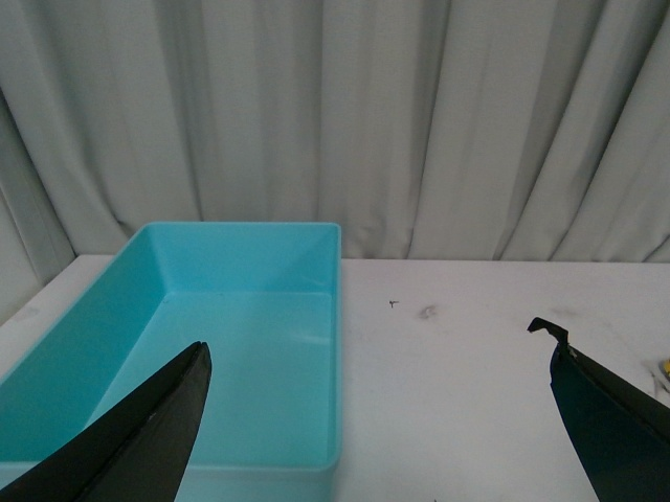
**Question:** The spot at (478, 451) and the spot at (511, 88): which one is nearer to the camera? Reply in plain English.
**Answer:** Between the spot at (478, 451) and the spot at (511, 88), the one that comes first in depth is the spot at (478, 451).

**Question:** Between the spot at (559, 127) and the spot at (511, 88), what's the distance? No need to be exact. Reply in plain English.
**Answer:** Straight-line distance, the spot at (559, 127) to the spot at (511, 88): 9 cm.

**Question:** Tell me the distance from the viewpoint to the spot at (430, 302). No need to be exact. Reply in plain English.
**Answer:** The spot at (430, 302) is at a depth of 55 cm.

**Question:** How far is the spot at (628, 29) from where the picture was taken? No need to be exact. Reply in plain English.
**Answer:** The image puts the spot at (628, 29) at a depth of 43 cm.

